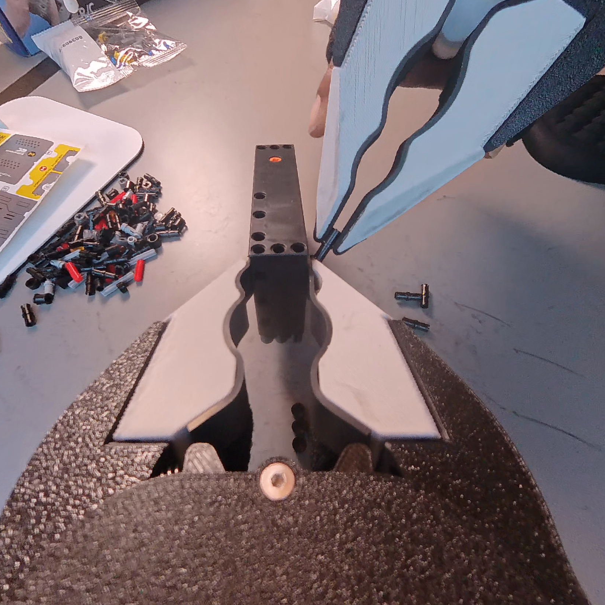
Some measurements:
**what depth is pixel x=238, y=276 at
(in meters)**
0.115 meters, roughly.

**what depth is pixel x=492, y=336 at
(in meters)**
0.191 meters, roughly.

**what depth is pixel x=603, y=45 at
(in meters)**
0.093 meters, roughly.

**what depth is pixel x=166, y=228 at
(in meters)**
0.213 meters, roughly.

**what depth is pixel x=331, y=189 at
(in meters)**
0.122 meters, roughly.

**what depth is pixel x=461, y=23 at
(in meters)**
0.115 meters, roughly.

